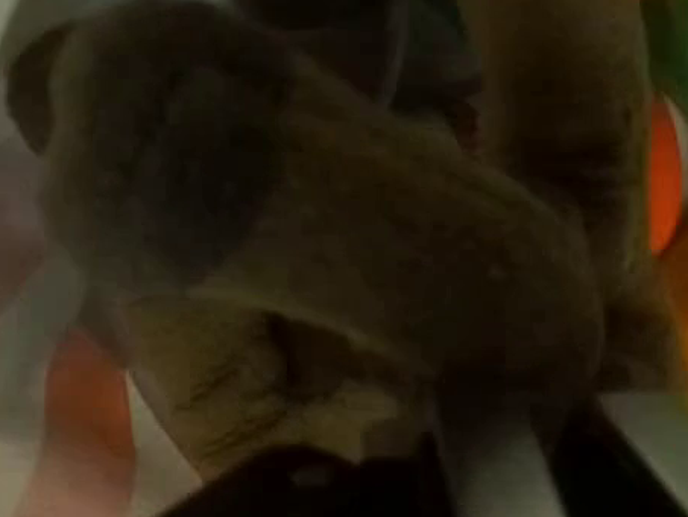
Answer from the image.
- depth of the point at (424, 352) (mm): 121
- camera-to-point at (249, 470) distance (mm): 118
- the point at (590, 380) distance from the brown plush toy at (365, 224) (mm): 37
